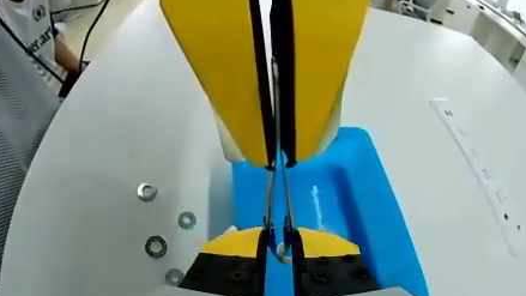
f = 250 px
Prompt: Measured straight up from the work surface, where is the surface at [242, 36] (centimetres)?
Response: about 18.0 cm

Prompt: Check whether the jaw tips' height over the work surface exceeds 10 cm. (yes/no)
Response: no

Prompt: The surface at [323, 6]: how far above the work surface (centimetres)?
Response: about 18.8 cm

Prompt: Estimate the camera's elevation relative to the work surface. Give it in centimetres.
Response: about 20.6 cm

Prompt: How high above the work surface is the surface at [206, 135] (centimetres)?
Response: about 0.0 cm

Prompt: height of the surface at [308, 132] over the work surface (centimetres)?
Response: about 16.2 cm

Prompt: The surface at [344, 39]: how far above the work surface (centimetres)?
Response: about 18.2 cm

